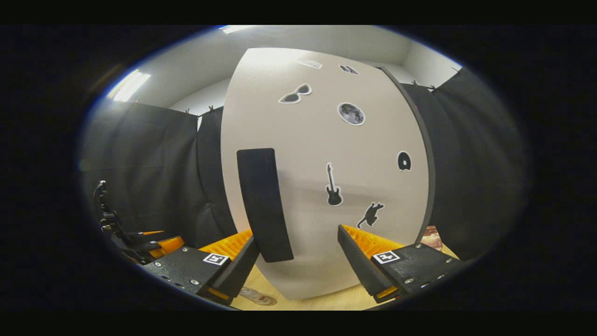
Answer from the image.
point (183, 213) z-depth: 36 inches.
depth reading for point (194, 121): 38 inches.
Euclidean point (171, 179)–point (194, 121): 23 inches.
